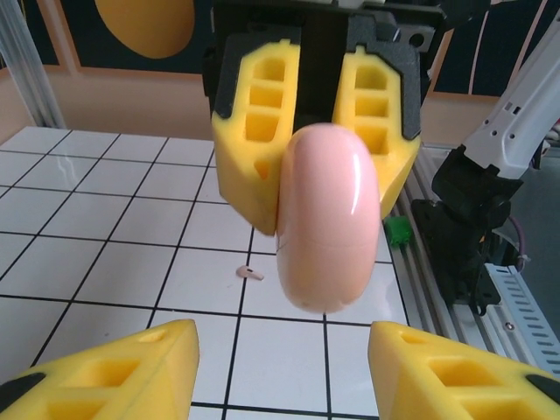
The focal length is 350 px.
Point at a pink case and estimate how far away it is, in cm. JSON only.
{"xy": [328, 219], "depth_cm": 7.4}
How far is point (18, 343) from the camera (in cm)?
36.5
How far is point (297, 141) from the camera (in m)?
0.087
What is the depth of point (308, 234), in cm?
7.7
